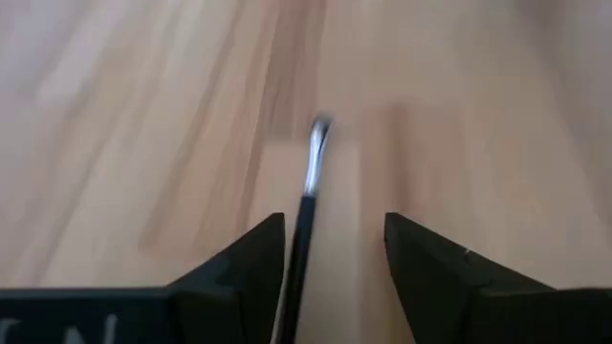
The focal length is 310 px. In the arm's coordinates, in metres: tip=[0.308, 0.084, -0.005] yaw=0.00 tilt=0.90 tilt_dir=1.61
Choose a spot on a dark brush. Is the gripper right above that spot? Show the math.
Dark brush: at (304, 229)
Going straight down, the gripper lands at: (336, 236)
Offset right in the image ≈ -0.011 m
Offset up in the image ≈ 0.002 m
Image right, in the arm's axes = (cos(yaw), sin(yaw)) = (cos(0.00), sin(0.00)) = (1.000, 0.000)
Image up, in the arm's axes = (-sin(yaw), cos(yaw)) = (0.000, 1.000)
Move = offset right × image right + offset up × image up = -0.011 × (1.000, 0.000) + 0.002 × (0.000, 1.000) = (-0.011, 0.002) m
Goal = tip + move = (0.308, 0.084) + (-0.011, 0.002) = (0.297, 0.086) m
Length of the move = √((-0.011)² + 0.002²) = 0.011 m
Lined up (within 0.02 m)? 0.011 < 0.02, so yes
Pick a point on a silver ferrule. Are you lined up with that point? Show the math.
Silver ferrule: at (315, 166)
Going straight down, the gripper lands at: (336, 236)
Offset right in the image ≈ -0.007 m
Offset up in the image ≈ 0.030 m
Image right, in the arm's axes = (cos(yaw), sin(yaw)) = (cos(0.00), sin(0.00)) = (1.000, 0.000)
Image up, in the arm's axes = (-sin(yaw), cos(yaw)) = (0.000, 1.000)
Move = offset right × image right + offset up × image up = -0.007 × (1.000, 0.000) + 0.030 × (0.000, 1.000) = (-0.007, 0.030) m
Goal = tip + move = (0.308, 0.084) + (-0.007, 0.030) = (0.301, 0.114) m
Length of the move = √((-0.007)² + 0.030²) = 0.031 m
Lined up (within 0.02 m)? 0.031 ≥ 0.02, so no
